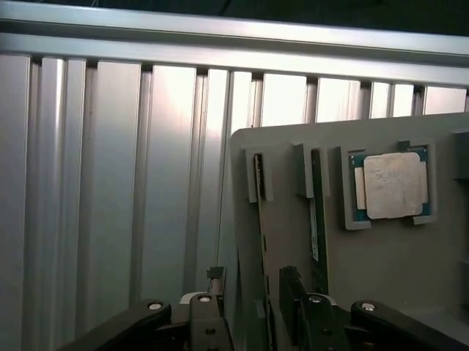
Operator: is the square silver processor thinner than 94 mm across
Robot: yes
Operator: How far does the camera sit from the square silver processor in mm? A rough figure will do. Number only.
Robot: 191
